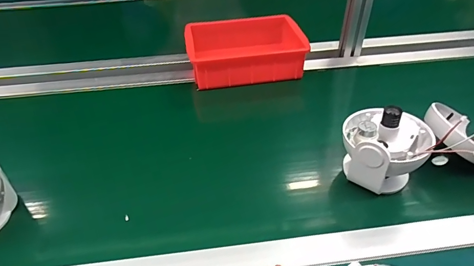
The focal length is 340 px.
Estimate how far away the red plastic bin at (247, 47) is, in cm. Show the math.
Endpoints: (188, 57), (309, 44)
Actual span ≈ 26.5 cm
Span in the image = √((309 - 188)² + (57 - 44)²) = 122 px
Distance from the camera = focal length · actual span / span in the image = 340 · 26.5 / 122 = 73.9 cm
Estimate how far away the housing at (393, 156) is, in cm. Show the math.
Endpoints: (343, 143), (435, 143)
Actual span ≈ 13.2 cm
Span in the image = 435 - 343 = 92 px
Distance from the camera = focal length · actual span / span in the image = 340 · 13.2 / 92 = 48.8 cm
